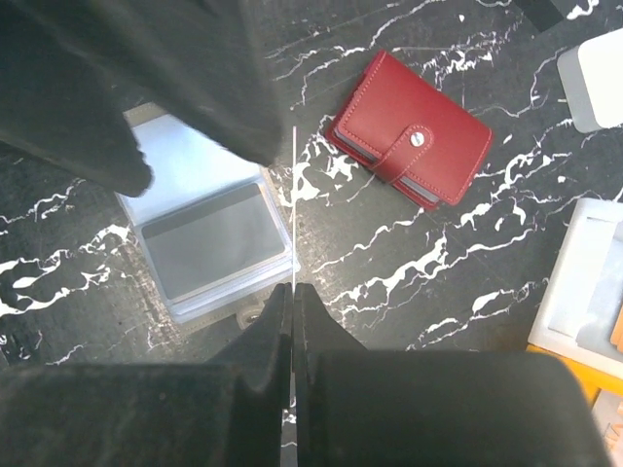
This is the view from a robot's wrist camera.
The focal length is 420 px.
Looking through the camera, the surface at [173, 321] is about 12 inches away.
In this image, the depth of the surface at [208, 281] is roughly 11 inches.
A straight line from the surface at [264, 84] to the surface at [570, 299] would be 12 inches long.
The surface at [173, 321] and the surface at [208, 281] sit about 2 inches from each other.
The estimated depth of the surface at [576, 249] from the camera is 13 inches.
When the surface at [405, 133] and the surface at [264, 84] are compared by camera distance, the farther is the surface at [405, 133].
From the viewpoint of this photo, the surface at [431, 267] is 13 inches away.
